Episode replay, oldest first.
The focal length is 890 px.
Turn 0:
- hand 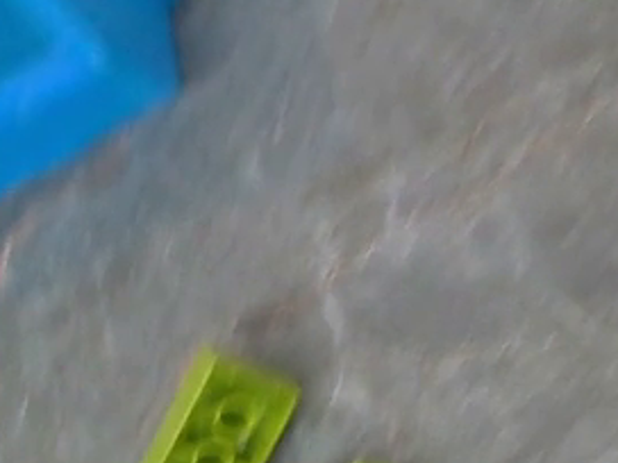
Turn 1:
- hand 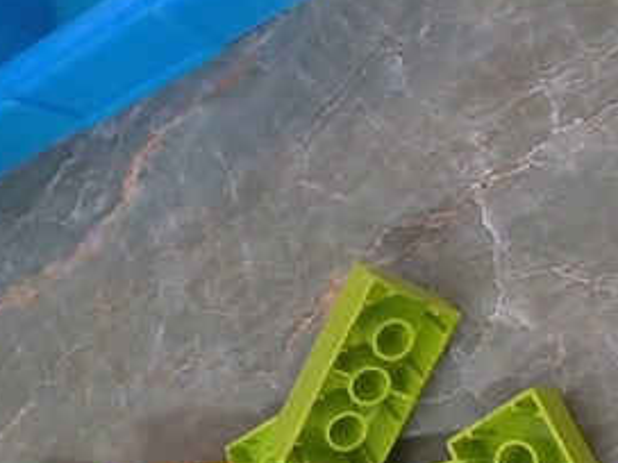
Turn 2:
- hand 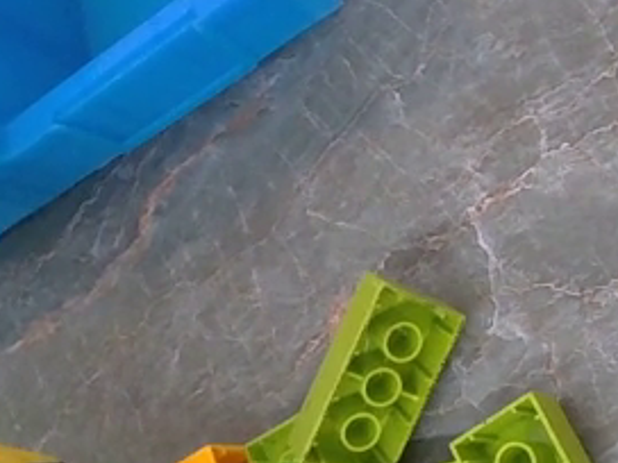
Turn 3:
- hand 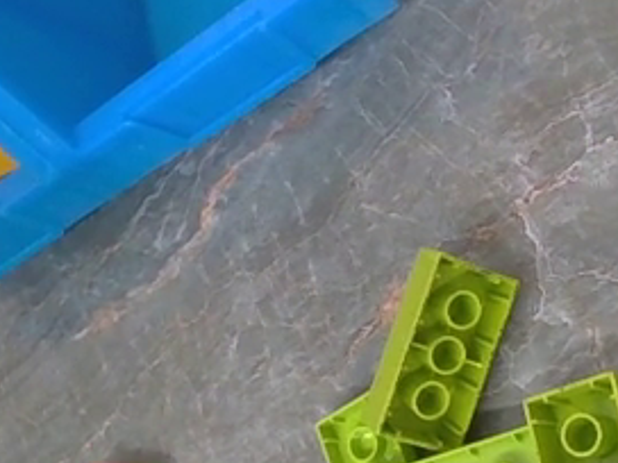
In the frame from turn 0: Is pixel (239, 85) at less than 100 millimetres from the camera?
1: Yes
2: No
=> 2
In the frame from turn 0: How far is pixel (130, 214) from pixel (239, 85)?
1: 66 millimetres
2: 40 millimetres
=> 1
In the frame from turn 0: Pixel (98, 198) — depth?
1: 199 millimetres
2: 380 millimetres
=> 2
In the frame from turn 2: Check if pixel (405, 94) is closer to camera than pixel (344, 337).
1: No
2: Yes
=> 1
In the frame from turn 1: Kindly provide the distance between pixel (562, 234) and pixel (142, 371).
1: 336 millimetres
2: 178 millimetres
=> 2
